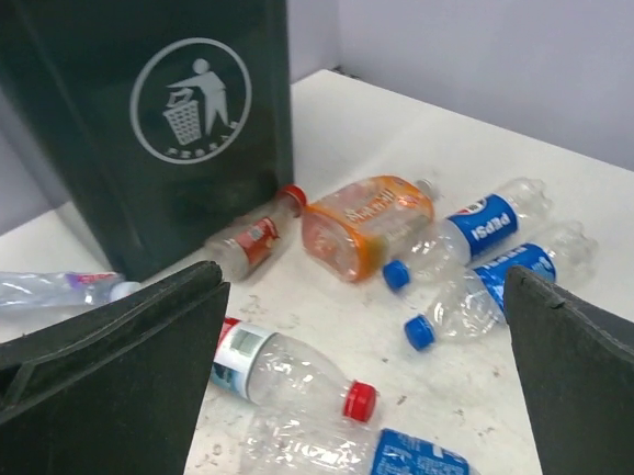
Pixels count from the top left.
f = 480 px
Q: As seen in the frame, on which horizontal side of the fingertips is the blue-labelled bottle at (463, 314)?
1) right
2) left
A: 1)
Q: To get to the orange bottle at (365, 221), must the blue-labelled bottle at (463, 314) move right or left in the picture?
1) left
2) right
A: 1)
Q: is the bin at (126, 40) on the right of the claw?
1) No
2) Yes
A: 1)
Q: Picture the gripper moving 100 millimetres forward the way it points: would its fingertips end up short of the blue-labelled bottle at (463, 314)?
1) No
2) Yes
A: 2)
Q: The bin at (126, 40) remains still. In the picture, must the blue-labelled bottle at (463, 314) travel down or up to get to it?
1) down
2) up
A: 2)
